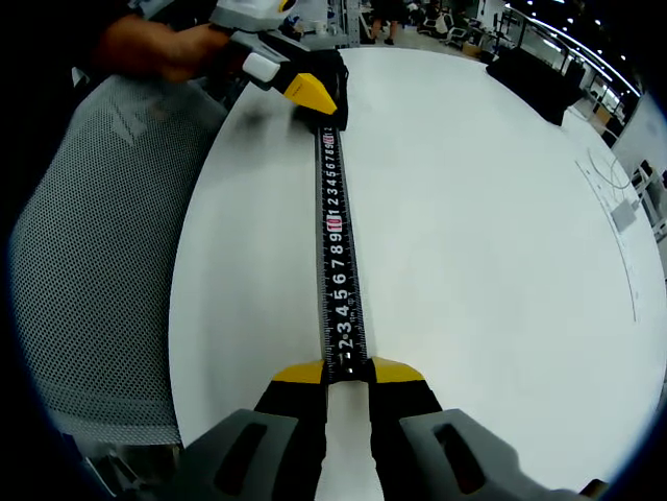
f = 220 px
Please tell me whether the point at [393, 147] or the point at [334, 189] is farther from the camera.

The point at [393, 147]

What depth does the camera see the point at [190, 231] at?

176 millimeters

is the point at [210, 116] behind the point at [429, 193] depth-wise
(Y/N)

Y

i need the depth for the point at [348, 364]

110 millimeters

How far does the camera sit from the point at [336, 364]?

109 millimeters

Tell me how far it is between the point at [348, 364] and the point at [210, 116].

368 millimeters

